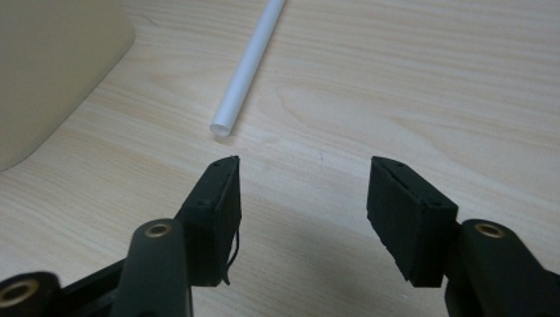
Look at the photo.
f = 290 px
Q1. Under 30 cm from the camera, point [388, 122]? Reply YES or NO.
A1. YES

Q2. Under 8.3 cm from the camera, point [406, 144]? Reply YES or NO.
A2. NO

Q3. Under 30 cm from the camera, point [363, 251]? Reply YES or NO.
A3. YES

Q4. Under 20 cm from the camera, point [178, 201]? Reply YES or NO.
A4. YES

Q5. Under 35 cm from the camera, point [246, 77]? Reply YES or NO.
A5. YES

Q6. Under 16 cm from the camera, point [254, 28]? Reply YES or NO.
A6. NO

